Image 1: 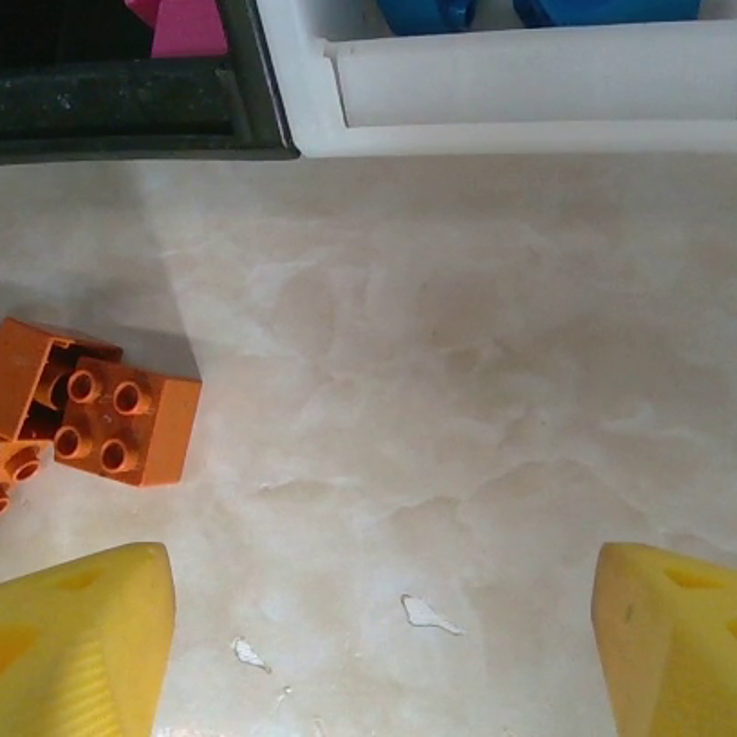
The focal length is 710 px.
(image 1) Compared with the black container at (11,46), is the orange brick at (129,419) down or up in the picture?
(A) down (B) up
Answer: A
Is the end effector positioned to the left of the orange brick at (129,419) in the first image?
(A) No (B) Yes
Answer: A
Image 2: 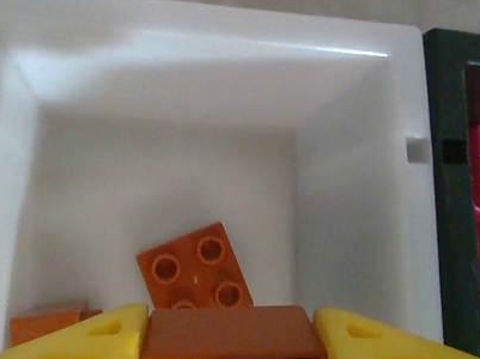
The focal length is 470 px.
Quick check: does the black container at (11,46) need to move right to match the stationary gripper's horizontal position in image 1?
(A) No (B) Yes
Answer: B
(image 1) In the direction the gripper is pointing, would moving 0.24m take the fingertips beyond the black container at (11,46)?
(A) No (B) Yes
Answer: B
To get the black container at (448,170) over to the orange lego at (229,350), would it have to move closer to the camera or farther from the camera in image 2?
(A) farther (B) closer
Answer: B
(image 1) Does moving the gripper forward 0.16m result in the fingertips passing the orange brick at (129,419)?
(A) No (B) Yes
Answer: B
